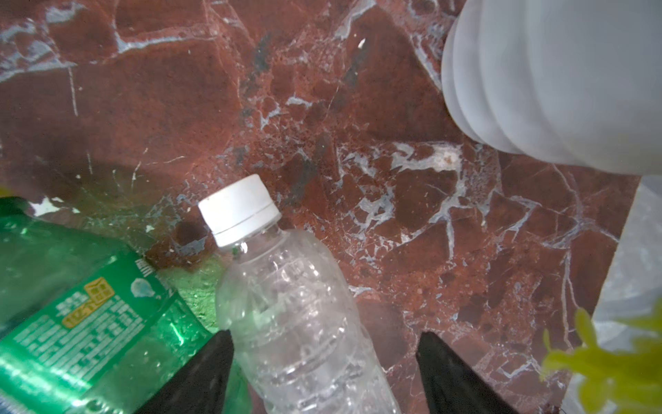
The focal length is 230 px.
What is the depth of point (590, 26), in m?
0.064
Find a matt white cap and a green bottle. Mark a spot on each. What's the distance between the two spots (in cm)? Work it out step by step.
Matt white cap: at (238, 210), depth ≈ 9.9 cm
Green bottle: at (102, 332), depth ≈ 9.0 cm
Offset across the image ≈ 6.6 cm
Depth offset = 9.9 - 9.0 = 0.9 cm
Total distance = sqrt(offset across the image^2 + depth offset^2) = sqrt(6.6^2 + 0.9^2) = 6.7 cm
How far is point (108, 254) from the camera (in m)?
0.105
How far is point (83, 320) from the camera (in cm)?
8.8
